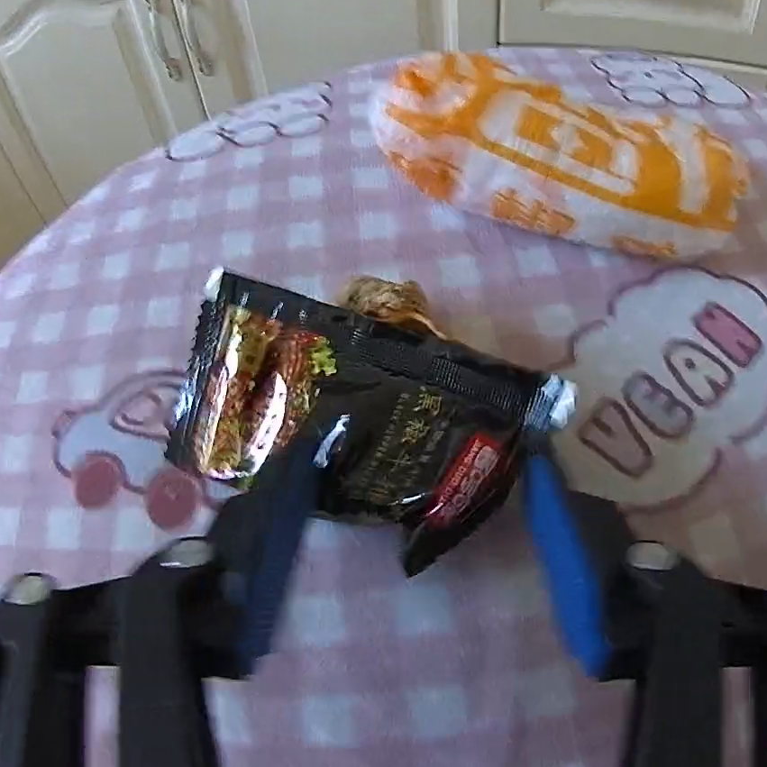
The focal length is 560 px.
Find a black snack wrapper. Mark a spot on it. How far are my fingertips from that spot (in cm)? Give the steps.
Where the fingertips would meet: pixel (415, 456), depth ≈ 13.1 cm
Black snack wrapper: pixel (440, 417), depth ≈ 11.6 cm
Forward = object depth - fingertip depth = 11.6 - 13.1 = -1.5 cm
Right of the fingertips ≈ 0.5 cm
Down from the fingertips ≈ -1.2 cm
Total distance = √(forward² + right² + down²) = √((-1.5)² + 0.5² + (-1.2)²) = 2.0 cm
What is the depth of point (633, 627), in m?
0.065
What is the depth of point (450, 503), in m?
0.111
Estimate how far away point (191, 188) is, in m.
0.208
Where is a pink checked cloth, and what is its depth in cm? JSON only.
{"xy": [419, 743], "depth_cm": 9.3}
